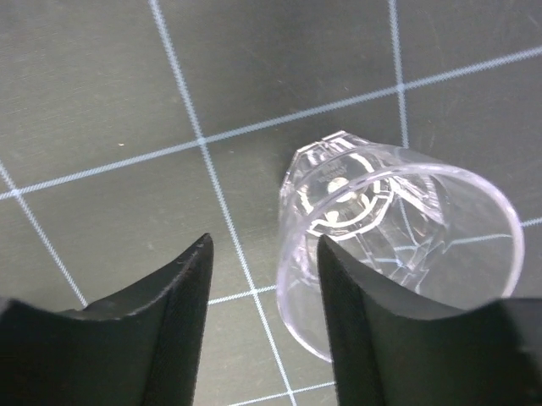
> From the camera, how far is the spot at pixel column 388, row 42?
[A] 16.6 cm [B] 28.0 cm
[A] 16.6 cm
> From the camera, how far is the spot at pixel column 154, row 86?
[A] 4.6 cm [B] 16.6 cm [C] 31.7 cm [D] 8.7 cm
[B] 16.6 cm
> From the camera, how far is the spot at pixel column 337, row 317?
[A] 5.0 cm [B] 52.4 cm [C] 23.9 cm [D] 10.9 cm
[D] 10.9 cm
